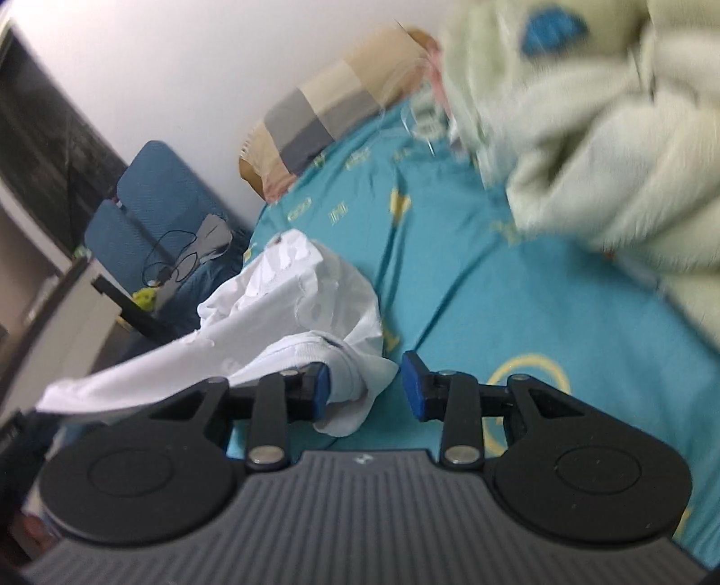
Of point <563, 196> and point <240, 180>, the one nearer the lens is point <563, 196>.
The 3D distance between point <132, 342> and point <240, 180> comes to 32 inches.
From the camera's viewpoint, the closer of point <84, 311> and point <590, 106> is point <590, 106>.
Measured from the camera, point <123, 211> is 49 inches away.
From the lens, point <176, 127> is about 44 inches away.
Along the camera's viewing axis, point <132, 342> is 44 inches out.
